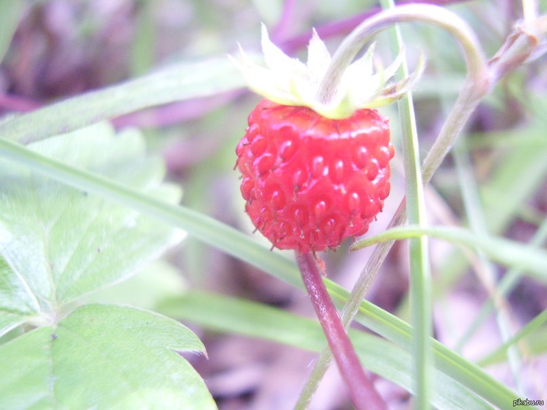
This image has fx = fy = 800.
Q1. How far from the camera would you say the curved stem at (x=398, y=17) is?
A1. Approximately 57 millimetres

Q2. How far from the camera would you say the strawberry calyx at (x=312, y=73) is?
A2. Approximately 66 millimetres

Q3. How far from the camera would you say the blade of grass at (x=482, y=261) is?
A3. Approximately 91 millimetres

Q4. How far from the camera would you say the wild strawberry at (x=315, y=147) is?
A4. Approximately 60 millimetres

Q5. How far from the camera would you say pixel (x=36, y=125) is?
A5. Approximately 75 millimetres

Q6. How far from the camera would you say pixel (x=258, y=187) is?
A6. Approximately 62 millimetres

